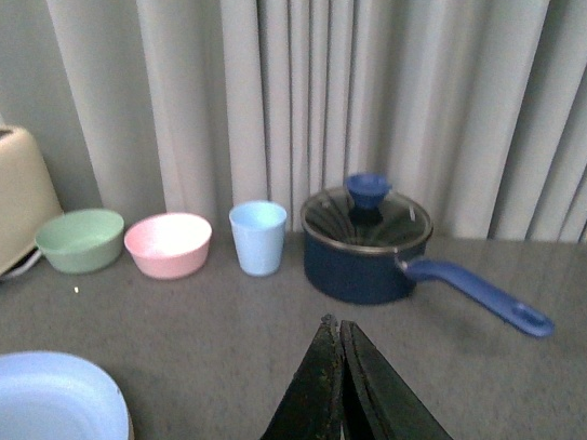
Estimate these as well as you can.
Between the blue plate near (34, 421) and point (52, 280), the one that lies farther from the camera is point (52, 280).
The distance between the lens and point (538, 107) is 22.5 inches.
The z-distance from the camera to point (485, 125) is 23.2 inches.
Point (520, 260) is at a depth of 25.0 inches.
The real-world distance between point (409, 334) and point (346, 361) is approximately 17.5 inches.
The camera is separated from point (87, 152) by 26.6 inches.
